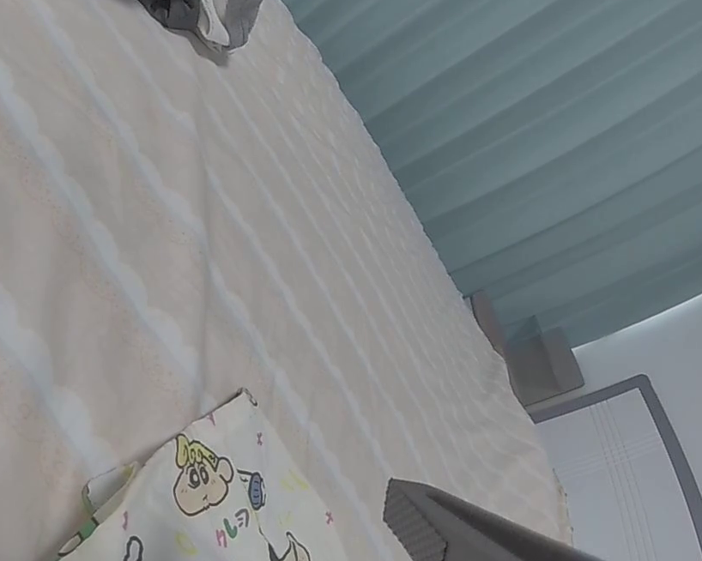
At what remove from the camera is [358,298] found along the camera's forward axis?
53.4 cm

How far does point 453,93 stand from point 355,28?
1.196ft

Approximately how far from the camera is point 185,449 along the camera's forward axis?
0.191m

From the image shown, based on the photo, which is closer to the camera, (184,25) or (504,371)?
(184,25)

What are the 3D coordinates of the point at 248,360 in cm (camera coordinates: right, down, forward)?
(-6.5, 5.3, 28.5)

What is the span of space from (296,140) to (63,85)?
388mm

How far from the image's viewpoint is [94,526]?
13.0cm

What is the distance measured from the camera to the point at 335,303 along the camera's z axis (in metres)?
0.467

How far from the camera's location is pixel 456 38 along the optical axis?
4.348ft

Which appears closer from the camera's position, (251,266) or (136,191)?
(136,191)

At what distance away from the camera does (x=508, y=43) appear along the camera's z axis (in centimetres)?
131.9

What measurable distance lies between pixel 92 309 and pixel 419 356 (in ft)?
1.814

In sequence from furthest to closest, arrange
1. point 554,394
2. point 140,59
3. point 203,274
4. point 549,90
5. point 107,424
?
point 554,394
point 549,90
point 140,59
point 203,274
point 107,424

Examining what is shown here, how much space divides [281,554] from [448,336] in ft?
2.477

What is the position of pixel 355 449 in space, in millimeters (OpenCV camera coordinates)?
(9, 143, 381)

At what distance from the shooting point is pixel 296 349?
1.157ft

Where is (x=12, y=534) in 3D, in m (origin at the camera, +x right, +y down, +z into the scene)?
(-0.110, 0.094, 0.111)

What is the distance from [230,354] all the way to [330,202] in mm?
363

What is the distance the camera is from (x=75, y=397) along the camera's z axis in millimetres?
157

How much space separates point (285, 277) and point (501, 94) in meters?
1.277

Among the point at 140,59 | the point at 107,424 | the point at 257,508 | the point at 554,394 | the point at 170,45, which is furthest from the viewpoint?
the point at 554,394

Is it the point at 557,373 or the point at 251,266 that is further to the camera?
the point at 557,373

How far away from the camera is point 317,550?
262mm
